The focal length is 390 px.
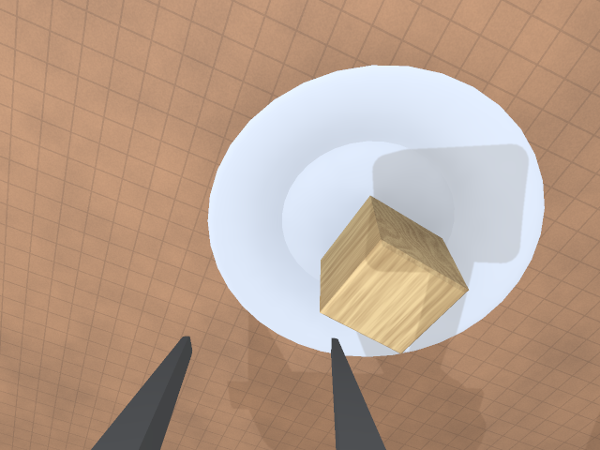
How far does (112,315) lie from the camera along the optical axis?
0.24m

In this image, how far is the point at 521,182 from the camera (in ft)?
0.54

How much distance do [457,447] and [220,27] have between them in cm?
30.7

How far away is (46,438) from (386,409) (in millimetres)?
265

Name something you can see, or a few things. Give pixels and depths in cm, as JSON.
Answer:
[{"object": "block", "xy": [388, 277], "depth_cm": 15.3}, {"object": "plate", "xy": [389, 158], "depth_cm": 17.6}]

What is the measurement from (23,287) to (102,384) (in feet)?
0.29

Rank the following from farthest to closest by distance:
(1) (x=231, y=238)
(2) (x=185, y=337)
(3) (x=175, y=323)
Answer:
(3) (x=175, y=323), (1) (x=231, y=238), (2) (x=185, y=337)

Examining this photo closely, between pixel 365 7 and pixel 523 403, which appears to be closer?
pixel 365 7

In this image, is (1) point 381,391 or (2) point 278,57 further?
(1) point 381,391

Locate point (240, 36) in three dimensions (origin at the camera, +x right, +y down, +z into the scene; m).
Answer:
(-0.024, -0.077, 0.159)

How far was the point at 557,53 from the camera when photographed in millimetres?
155

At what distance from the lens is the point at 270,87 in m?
0.17

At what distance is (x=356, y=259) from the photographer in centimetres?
15.8

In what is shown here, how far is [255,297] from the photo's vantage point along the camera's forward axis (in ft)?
0.67

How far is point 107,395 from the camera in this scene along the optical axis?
0.28m

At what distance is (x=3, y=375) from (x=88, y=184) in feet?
0.58

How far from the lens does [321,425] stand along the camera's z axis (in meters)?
0.28

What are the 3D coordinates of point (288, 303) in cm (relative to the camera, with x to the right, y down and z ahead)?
(-0.6, 4.2, 20.8)
